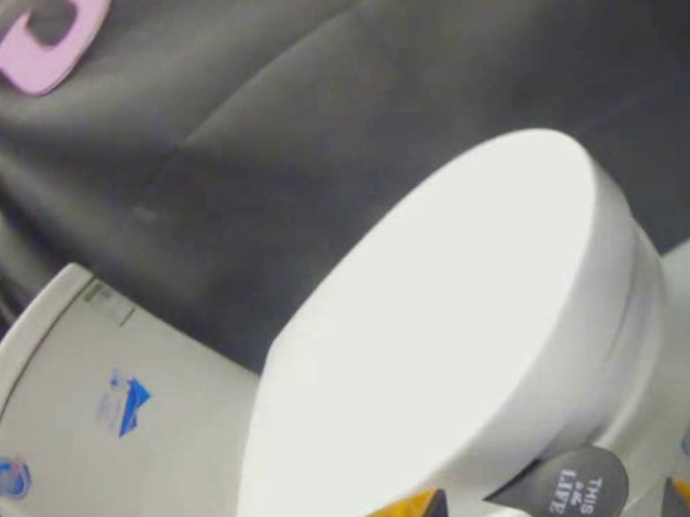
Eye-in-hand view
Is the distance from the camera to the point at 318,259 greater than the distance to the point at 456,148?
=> yes
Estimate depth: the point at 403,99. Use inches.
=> Looks like 24.4 inches.
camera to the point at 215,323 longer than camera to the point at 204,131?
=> yes
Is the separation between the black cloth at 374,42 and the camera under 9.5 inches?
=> no
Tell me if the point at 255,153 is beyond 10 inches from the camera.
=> yes
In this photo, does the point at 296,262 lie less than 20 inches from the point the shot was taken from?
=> no
